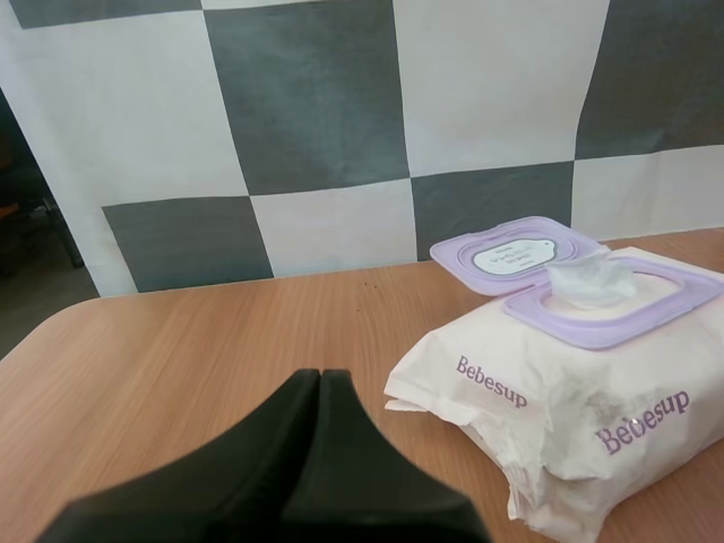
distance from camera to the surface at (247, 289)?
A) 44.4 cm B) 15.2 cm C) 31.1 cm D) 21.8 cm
A) 44.4 cm
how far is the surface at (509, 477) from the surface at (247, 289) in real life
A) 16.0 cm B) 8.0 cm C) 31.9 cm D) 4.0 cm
C) 31.9 cm
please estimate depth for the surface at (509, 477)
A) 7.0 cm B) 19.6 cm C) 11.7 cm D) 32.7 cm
B) 19.6 cm
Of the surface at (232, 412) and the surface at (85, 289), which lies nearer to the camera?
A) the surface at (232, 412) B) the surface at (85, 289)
A) the surface at (232, 412)
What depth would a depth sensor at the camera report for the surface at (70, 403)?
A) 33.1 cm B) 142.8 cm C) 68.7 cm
A) 33.1 cm
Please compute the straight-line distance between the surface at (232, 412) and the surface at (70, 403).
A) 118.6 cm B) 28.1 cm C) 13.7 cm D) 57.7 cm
C) 13.7 cm
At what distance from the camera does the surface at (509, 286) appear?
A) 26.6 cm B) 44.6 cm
A) 26.6 cm
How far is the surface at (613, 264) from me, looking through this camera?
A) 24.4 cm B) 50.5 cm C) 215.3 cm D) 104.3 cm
A) 24.4 cm
